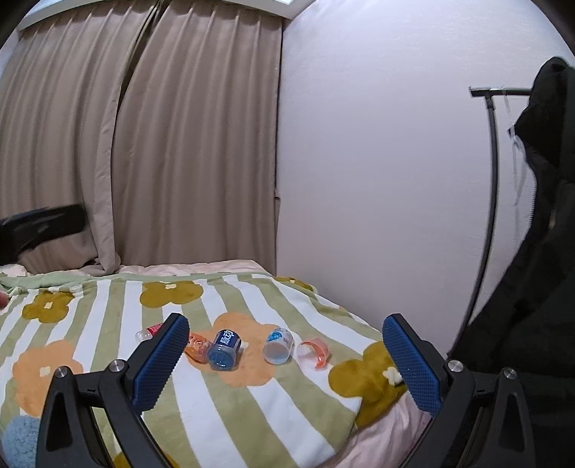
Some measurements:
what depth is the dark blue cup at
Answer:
about 41.8 cm
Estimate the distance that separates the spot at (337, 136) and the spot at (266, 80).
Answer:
about 65.9 cm
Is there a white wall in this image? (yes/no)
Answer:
yes
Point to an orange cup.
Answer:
(196, 346)
